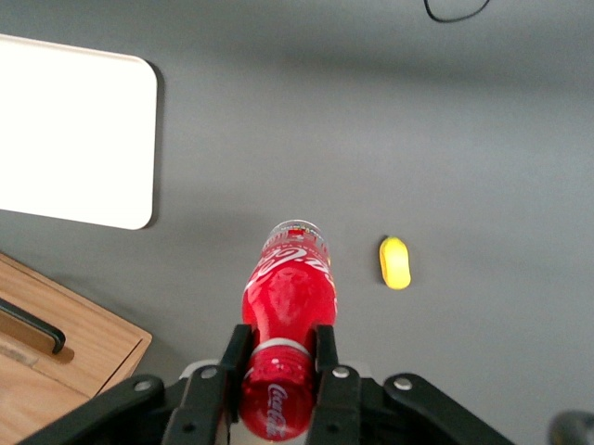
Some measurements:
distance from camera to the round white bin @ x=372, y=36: Not visible
larger camera distance point x=399, y=29 or the bottle @ x=289, y=300: Point x=399, y=29
point x=265, y=407 depth: 119mm
camera depth of point x=151, y=48: 516mm
